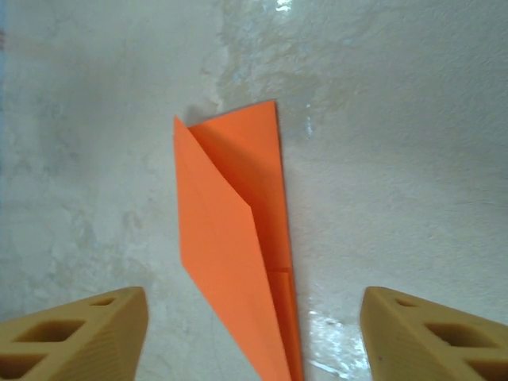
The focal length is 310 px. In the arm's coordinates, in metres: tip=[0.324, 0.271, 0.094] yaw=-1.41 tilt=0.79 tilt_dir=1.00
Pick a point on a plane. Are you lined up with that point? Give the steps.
Plane: pixel (229, 246)
Where the gripper would land if it went straight down: (352, 259)
Error right in the picture ≈ -0.076 m
Error up in the picture ≈ 0.000 m
Picture right, in the arm's axes = (cos(yaw), sin(yaw)) = (cos(-1.41), sin(-1.41)) = (0.160, -0.987)
Picture up, in the arm's axes = (-sin(yaw), cos(yaw)) = (0.987, 0.160)
Move = error right × picture right + error up × picture up = -0.076 × (0.160, -0.987) + 0.000 × (0.987, 0.160) = (-0.012, 0.075) m
Goal = tip + move = (0.324, 0.271) + (-0.012, 0.075) = (0.312, 0.346) m
Distance to move = √((-0.012)² + 0.075²) = 0.076 m
Lined up (within 0.02 m)? 0.076 ≥ 0.02, so no
